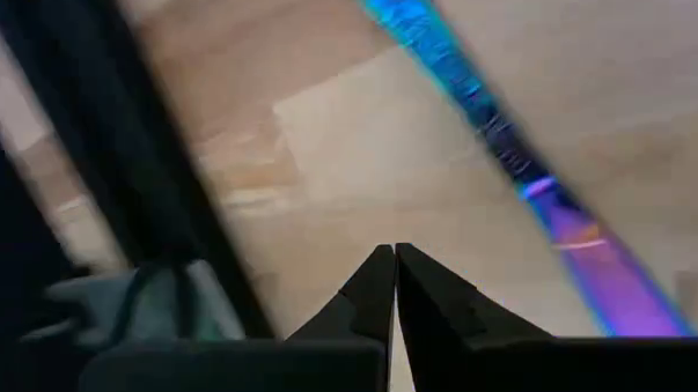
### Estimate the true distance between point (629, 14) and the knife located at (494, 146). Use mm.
Best guess: 45 millimetres.

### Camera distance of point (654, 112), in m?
0.091 metres from the camera.

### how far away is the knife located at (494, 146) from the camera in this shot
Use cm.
Somewhere near 11.3 centimetres.

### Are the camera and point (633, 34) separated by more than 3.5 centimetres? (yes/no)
yes

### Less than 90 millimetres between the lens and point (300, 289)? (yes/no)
no

